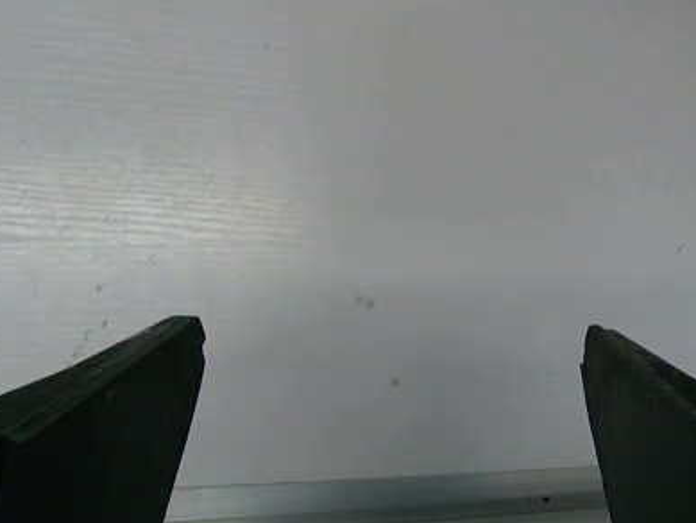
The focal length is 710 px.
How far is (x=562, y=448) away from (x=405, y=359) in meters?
0.092

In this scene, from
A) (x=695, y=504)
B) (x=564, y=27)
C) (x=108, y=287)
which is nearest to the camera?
(x=695, y=504)

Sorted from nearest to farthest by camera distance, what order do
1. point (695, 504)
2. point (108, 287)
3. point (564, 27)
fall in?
point (695, 504)
point (108, 287)
point (564, 27)

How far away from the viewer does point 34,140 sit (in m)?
0.318

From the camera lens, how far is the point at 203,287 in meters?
0.324

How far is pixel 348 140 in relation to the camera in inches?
13.02

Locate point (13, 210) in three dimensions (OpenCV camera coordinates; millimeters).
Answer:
(-143, -22, 317)

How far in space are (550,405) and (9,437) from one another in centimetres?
29.3

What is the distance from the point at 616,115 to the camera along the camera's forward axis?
344 millimetres

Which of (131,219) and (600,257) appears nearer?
(131,219)

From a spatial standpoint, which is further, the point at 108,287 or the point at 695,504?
the point at 108,287

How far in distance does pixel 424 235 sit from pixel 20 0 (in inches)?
8.10

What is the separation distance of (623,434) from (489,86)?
0.251 metres

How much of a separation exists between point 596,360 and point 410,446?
8.36 inches

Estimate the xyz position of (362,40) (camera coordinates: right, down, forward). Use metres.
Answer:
(0.007, -0.104, 0.332)

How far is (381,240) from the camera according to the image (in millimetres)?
332

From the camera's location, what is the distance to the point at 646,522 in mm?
104

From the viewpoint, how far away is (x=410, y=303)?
333mm

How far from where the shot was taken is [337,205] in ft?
1.082

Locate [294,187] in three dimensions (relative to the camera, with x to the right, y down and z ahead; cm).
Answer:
(-2.4, -3.4, 32.8)

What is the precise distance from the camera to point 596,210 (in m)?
0.342

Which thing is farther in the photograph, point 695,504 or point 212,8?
point 212,8

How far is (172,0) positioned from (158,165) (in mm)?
75
